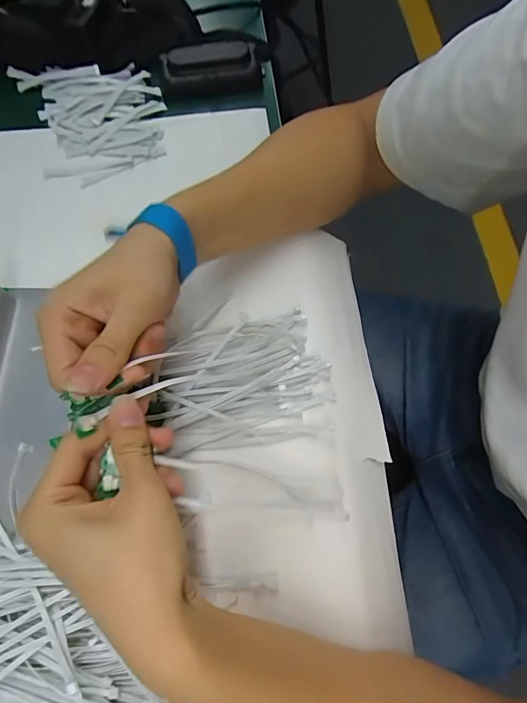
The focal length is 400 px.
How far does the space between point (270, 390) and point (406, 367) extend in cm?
25.7

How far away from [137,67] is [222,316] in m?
0.316

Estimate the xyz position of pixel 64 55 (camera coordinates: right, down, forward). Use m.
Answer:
(-0.225, -0.327, 0.484)

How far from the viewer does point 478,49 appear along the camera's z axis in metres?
0.283

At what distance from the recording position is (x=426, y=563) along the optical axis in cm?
42.7

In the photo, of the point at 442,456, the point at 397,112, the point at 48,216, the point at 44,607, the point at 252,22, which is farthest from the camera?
the point at 252,22

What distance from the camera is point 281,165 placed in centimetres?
33.6

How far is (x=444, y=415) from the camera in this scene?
0.478 metres

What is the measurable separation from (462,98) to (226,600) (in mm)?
375

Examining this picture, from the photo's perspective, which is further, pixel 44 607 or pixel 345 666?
pixel 44 607

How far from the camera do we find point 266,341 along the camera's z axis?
1.091 feet

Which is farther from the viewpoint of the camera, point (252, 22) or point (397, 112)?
point (252, 22)

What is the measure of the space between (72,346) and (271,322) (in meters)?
0.167

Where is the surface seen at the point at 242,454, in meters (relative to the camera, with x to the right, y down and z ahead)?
(-0.017, 0.081, 0.299)

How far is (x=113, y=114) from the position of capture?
0.439m

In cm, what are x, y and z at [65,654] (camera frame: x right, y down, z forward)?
(-12.1, 18.5, 21.9)

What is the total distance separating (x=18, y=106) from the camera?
44.4 cm

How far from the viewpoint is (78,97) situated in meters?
0.448

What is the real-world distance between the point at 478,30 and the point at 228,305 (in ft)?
0.824

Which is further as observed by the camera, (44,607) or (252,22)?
(252,22)

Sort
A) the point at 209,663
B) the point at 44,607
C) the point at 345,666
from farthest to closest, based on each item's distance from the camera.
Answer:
1. the point at 44,607
2. the point at 345,666
3. the point at 209,663

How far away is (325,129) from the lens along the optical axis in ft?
1.164

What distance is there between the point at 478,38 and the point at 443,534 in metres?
0.445
